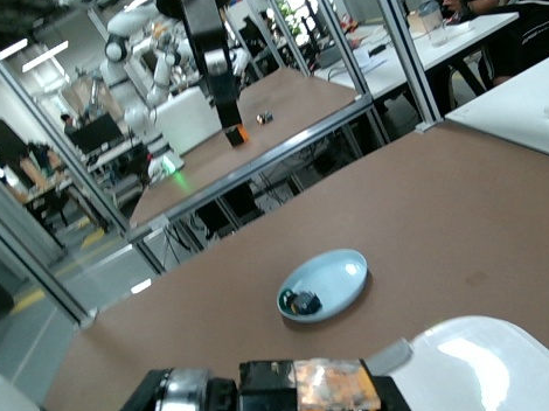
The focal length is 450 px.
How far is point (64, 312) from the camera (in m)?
1.249
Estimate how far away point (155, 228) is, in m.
1.879
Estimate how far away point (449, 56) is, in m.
1.849
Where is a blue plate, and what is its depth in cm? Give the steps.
Pixel: (334, 276)
Endpoints: (282, 313), (365, 258)
Span in the image = sqrt((365 - 282)**2 + (313 - 258)**2) = 100 px
Physical span ~ 18.0 cm
Depth = focal length * physical span / span in the image = 450 * 18.0 / 100 = 81.0 cm
